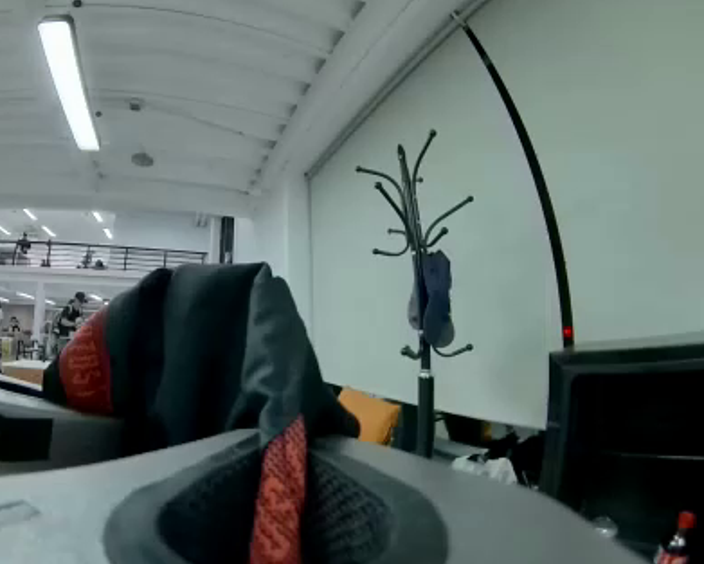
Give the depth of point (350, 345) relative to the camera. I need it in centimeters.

178.7 centimeters.

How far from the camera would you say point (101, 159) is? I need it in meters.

Approximately 1.954 meters.

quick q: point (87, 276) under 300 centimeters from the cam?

no

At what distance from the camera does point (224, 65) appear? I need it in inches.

Its depth is about 58.8 inches.

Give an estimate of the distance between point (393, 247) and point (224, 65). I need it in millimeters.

approx 1715 millimeters

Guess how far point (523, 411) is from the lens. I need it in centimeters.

The depth is 88.1 centimeters.

